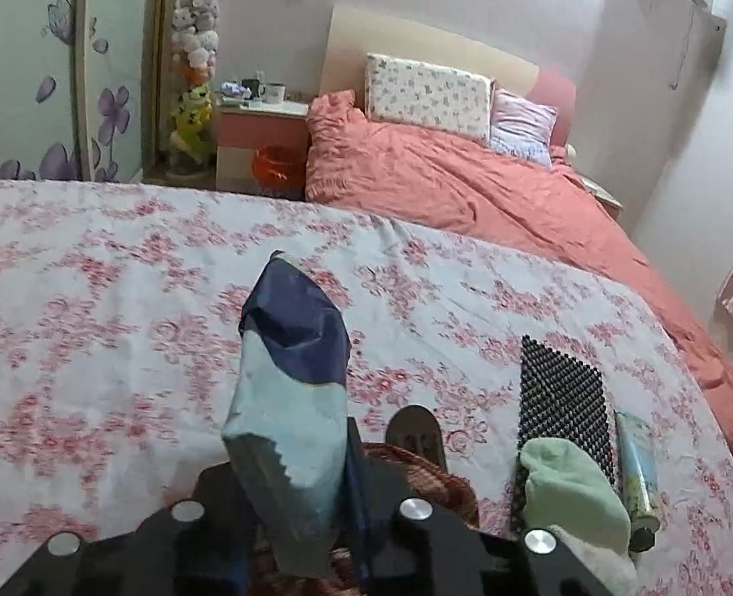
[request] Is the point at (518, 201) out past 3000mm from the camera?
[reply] No.
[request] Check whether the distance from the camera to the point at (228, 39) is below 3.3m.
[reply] Yes.
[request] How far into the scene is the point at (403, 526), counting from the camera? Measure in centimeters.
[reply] The camera is 7.1cm from the point at (403, 526).
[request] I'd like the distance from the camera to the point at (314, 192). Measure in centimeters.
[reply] It's about 118.5cm away.
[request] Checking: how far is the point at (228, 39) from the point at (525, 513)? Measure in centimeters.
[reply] roughly 229.3cm
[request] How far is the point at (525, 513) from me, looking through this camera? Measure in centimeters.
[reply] I'd estimate 17.1cm.
